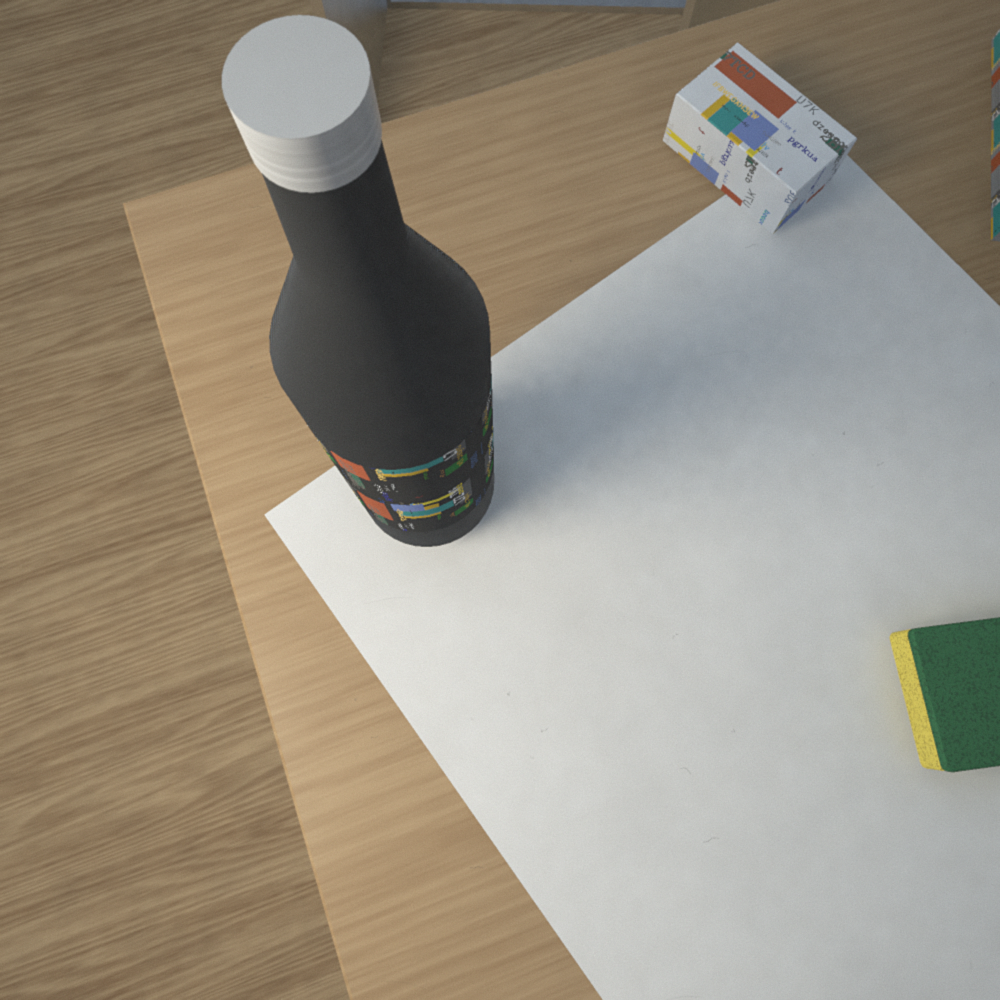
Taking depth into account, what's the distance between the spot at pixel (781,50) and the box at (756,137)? Around 11.7cm.
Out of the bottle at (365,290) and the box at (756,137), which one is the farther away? Probably the box.
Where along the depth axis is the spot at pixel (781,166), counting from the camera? Approximately 45.6cm.
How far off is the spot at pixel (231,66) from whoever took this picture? Estimated at 16.1cm.
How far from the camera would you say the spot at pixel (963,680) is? The spot at pixel (963,680) sits about 39.8cm away.
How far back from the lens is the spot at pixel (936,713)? I'd say 39.4cm.
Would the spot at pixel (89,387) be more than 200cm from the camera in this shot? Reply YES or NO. NO.
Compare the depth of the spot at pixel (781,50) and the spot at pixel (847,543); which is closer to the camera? The spot at pixel (847,543) is closer to the camera.
